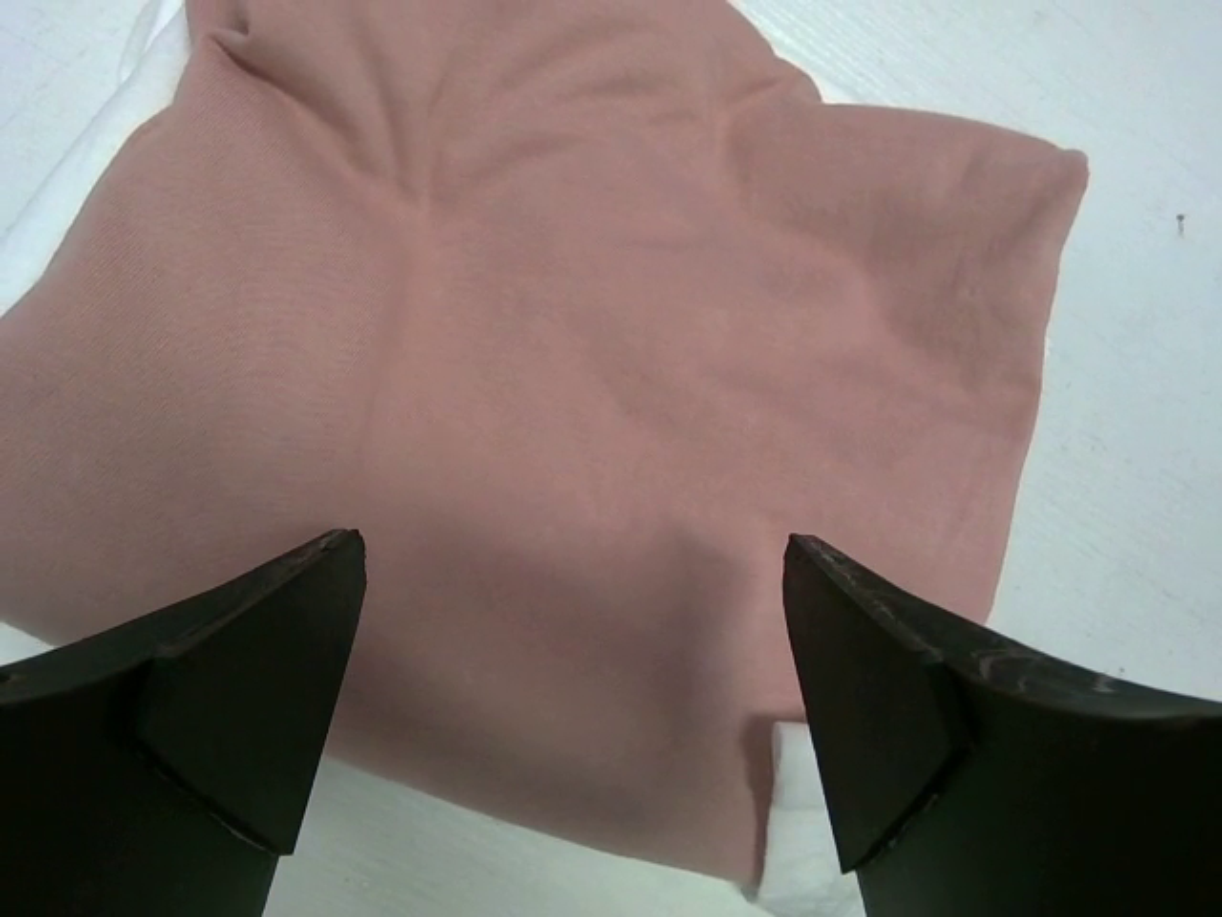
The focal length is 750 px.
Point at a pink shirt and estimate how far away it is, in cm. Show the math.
Pixel: (571, 323)
Endpoints: (81, 215), (1002, 553)
Apparent span = sqrt((1002 - 81)^2 + (553 - 215)^2) = 981 px
True span ≈ 24.0 cm
Distance from the camera = focal length * true span / apparent span = 750 * 24.0 / 981 = 18.3 cm
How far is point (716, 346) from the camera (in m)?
0.199
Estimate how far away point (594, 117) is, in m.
0.203
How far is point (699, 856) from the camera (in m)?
0.189
